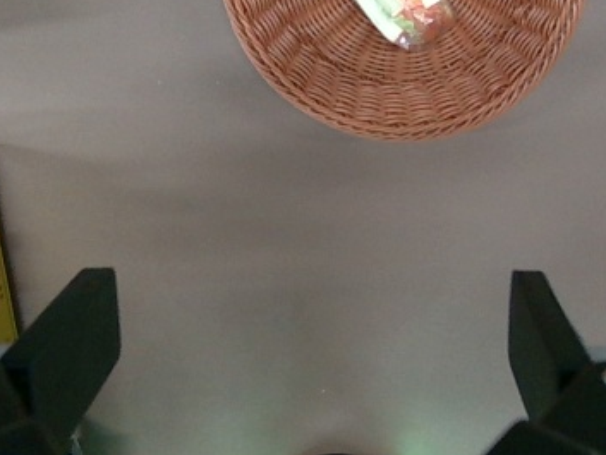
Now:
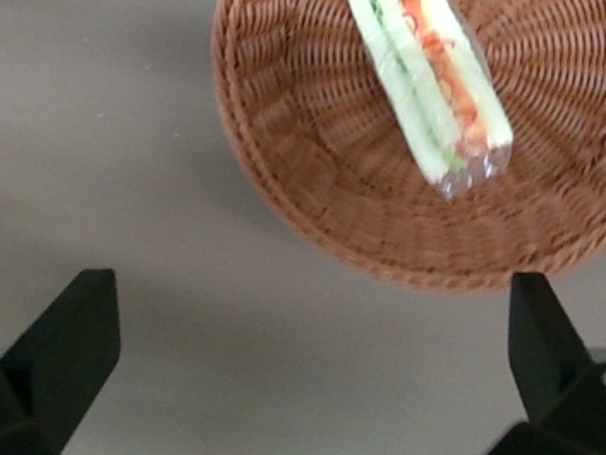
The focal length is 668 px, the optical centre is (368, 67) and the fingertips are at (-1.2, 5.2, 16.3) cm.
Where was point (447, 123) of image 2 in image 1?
[393, 0]
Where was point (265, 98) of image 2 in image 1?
[273, 32]
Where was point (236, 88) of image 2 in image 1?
[249, 28]
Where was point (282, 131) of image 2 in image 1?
[292, 52]
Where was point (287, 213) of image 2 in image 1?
[311, 109]
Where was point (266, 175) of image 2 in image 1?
[289, 85]
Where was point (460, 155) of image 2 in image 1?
[407, 18]
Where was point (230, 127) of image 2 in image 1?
[254, 57]
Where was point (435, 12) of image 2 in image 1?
out of view
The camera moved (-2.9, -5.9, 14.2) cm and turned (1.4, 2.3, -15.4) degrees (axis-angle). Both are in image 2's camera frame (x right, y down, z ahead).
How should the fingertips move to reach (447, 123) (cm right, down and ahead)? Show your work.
Match in image 1: (393, 0)
Lens distortion: small
Corrected for the turn = (393, 0) rotated by (-1.4, -2.3, 15.4) degrees = (381, 22)
Disparity in y = 22 - 123 = -101 px
Pixels from centre = 22 - 67 = -45 px
Depth = (focal length * move down - pixels from centre * move ahead) / disparity = (668 * (-5.9) - (-45) * 14.2) / (-101) = (-3941.2 - (-639)) / (-101) = -3302.2 / (-101) = 32.7 cm
Right of the camera = (x - centre x) * depth / focal length = (447 - 368) * 32.7 / 668 = 3.9 cm
Down from the camera = (y - centre y) * depth / focal length = (123 - 67) * 32.7 / 668 = 2.7 cm
From the fingertips = (right, down, depth) - fingertips = (3.9, 2.7, 32.7) - (-1.2, 5.2, 16.3) = (5.1, -2.5, 16.4) cm
Between the fingers? no
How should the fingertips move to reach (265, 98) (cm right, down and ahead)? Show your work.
Match in image 1: (273, 32)
Lens distortion: small
Corrected for the turn = (273, 32) rotated by (-1.4, -2.3, 15.4) degrees = (257, 20)
Disparity in y = 20 - 98 = -78 px
Pixels from centre = 20 - 67 = -47 px
Depth = (focal length * move down - pixels from centre * move ahead) / disparity = (668 * (-5.9) - (-47) * 14.2) / (-78) = (-3941.2 - (-667.4)) / (-78) = -3273.8 / (-78) = 42.0 cm
Right of the camera = (x - centre x) * depth / focal length = (265 - 368) * 42.0 / 668 = -6.5 cm
Down from the camera = (y - centre y) * depth / focal length = (98 - 67) * 42.0 / 668 = 1.9 cm
From the fingertips = (right, down, depth) - fingertips = (-6.5, 1.9, 42.0) - (-1.2, 5.2, 16.3) = (-5.3, -3.3, 25.7) cm
Between the fingers? no
